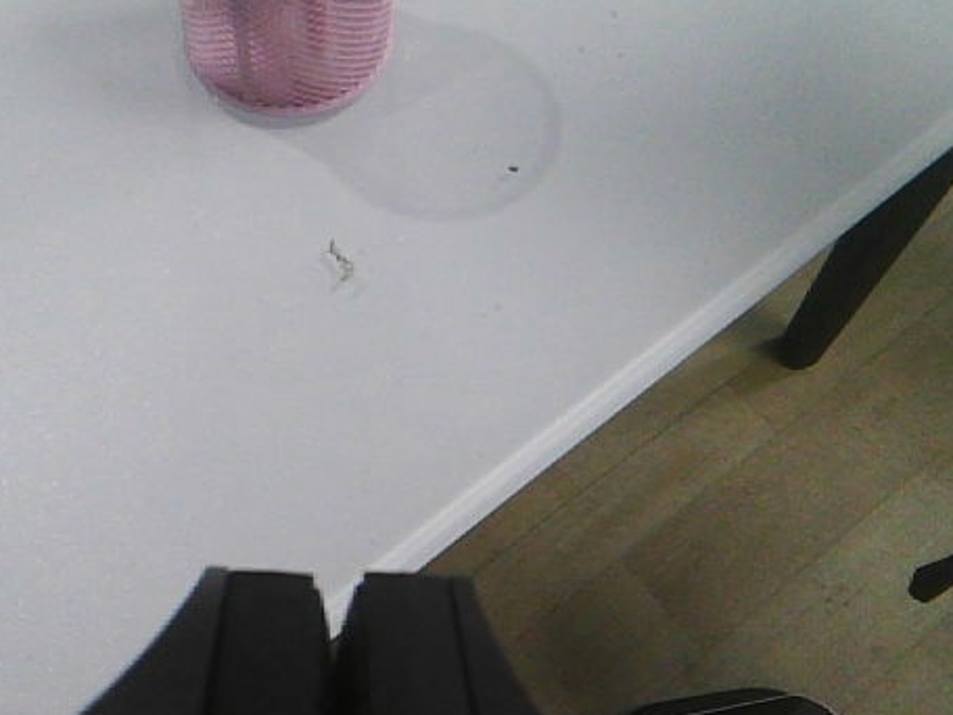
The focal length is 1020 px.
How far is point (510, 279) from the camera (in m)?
0.36
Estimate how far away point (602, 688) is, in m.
1.03
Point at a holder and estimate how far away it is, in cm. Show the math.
Pixel: (285, 32)
Opposite edges: (184, 39), (389, 39)
Size in pixels = 389 - 184 = 205 px
Real size ≈ 7.6 cm
Depth = focal length * real size / size in pixels = 1020 * 7.6 / 205 = 37.8 cm
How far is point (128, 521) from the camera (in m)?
0.33
